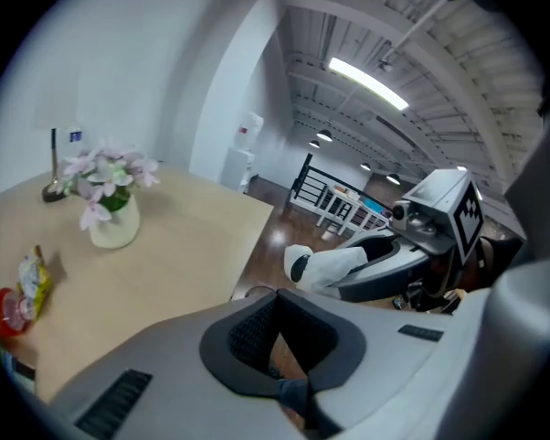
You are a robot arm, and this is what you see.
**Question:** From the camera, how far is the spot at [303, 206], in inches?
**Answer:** 128.3 in, roughly.

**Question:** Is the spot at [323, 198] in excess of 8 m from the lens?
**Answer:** No.

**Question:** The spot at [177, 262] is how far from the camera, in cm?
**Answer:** The spot at [177, 262] sits about 22.3 cm away.

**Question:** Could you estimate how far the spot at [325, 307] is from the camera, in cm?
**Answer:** It's roughly 7.2 cm from the lens.

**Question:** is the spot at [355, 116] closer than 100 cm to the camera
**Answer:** No.

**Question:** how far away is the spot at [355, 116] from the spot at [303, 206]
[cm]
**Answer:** It's about 318.6 cm.

